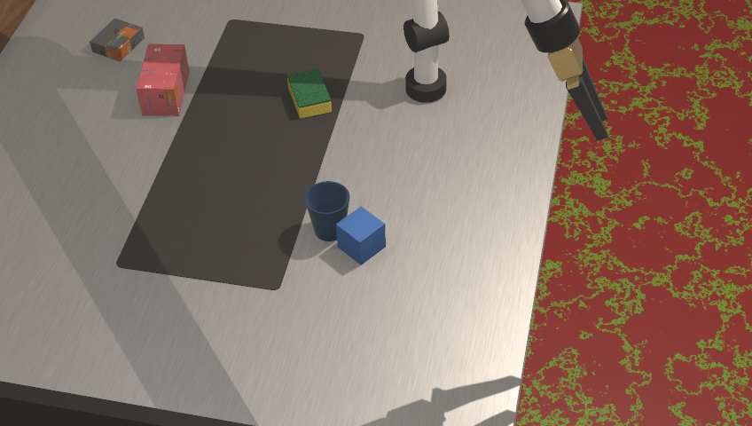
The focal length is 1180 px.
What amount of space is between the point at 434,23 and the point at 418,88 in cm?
14.1

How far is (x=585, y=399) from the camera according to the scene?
99.64 inches

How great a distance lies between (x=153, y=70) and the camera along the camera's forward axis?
87.37 inches

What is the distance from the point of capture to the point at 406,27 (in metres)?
2.156

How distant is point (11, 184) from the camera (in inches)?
83.53

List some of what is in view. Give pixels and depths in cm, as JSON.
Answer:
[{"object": "box", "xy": [117, 39], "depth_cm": 234.9}]

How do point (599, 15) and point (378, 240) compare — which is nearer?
point (378, 240)

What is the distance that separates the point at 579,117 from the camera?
10.279 feet

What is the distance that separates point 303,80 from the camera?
2.241 metres

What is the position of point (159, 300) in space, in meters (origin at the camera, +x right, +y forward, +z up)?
(-0.354, 1.931, -0.142)

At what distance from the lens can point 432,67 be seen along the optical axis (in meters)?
2.198

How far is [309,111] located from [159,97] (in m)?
0.281

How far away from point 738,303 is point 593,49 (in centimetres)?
93.9

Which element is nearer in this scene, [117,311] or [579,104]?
[579,104]

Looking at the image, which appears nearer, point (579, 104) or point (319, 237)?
point (579, 104)

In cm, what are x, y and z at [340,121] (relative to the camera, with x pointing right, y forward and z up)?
(-6.7, 221.2, 17.2)

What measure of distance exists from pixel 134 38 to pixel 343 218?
0.685 meters

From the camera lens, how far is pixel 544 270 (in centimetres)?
277.9
